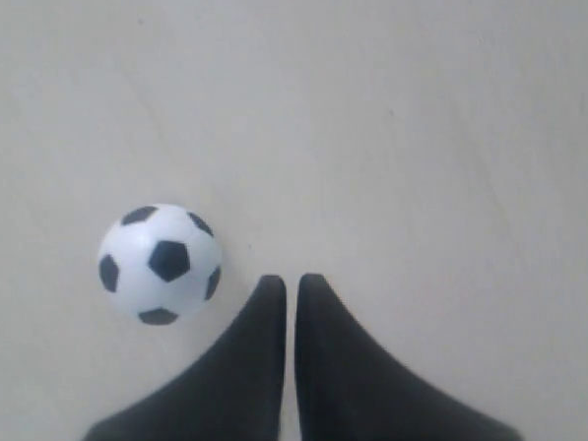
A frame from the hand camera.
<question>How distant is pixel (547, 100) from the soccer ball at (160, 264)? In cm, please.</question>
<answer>11.0 centimetres</answer>
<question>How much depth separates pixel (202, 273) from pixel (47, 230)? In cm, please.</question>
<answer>3.3 centimetres</answer>
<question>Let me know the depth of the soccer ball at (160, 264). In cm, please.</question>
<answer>12.7 centimetres</answer>
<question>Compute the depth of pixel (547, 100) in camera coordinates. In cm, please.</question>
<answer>12.7 centimetres</answer>
